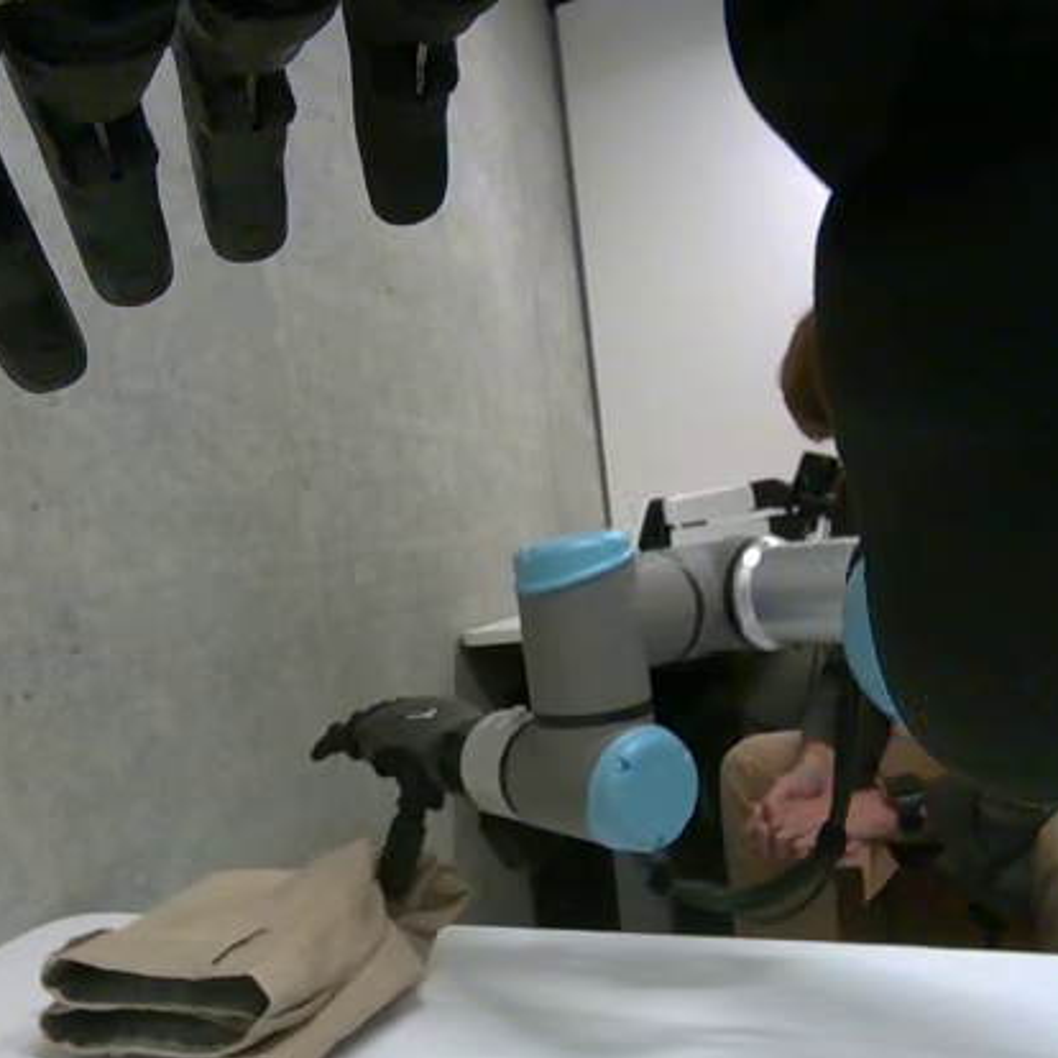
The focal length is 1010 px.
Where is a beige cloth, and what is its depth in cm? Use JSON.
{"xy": [264, 964], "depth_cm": 56.2}
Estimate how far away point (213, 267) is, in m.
1.240
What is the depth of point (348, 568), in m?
1.497
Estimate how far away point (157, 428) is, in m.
1.122
